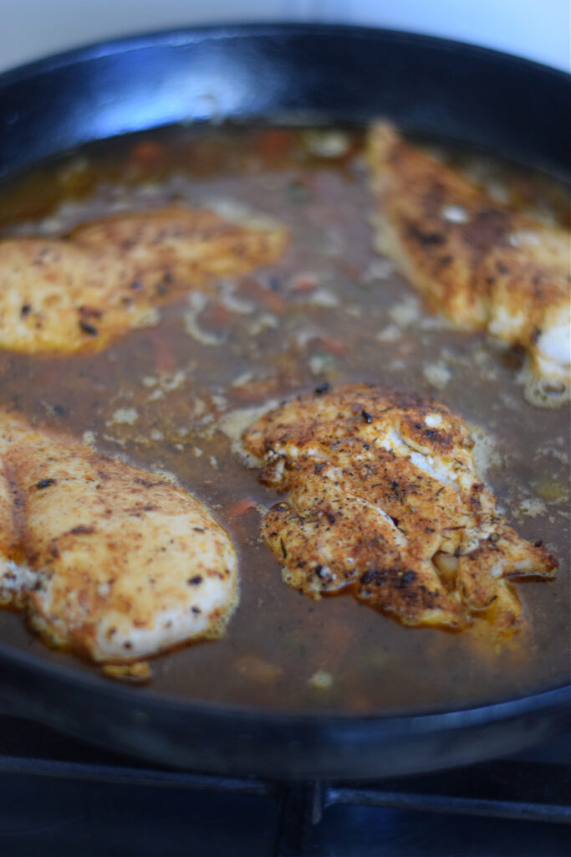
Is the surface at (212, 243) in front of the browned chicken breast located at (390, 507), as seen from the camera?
No
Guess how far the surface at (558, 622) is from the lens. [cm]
41.1
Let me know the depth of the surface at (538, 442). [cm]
46.8
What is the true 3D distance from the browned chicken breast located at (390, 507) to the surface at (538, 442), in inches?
2.8
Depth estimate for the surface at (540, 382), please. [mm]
489
